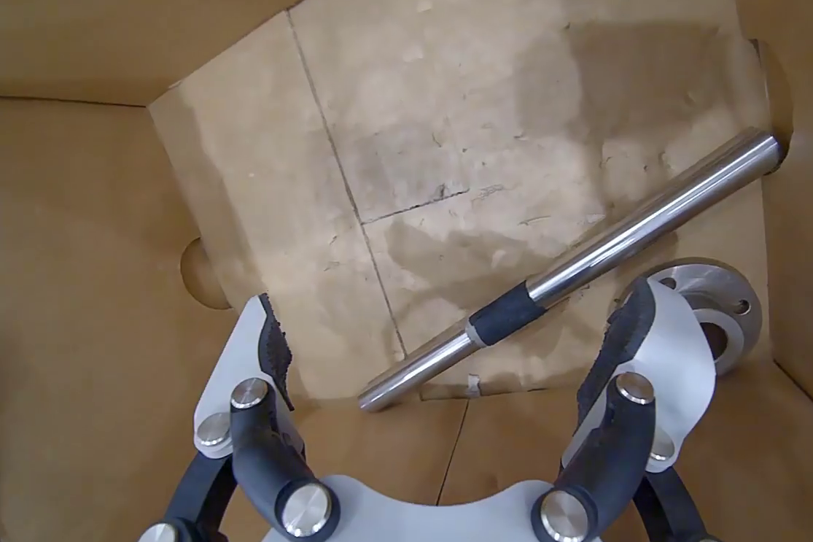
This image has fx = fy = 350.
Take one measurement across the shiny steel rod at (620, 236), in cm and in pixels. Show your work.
True size: about 23.2 cm
Endpoints: (358, 400), (775, 140)
Size in the image = sqrt((775 - 358)^2 + (400 - 140)^2) = 491 px
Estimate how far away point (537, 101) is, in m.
0.143
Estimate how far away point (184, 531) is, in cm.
6.2
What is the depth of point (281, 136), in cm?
18.4
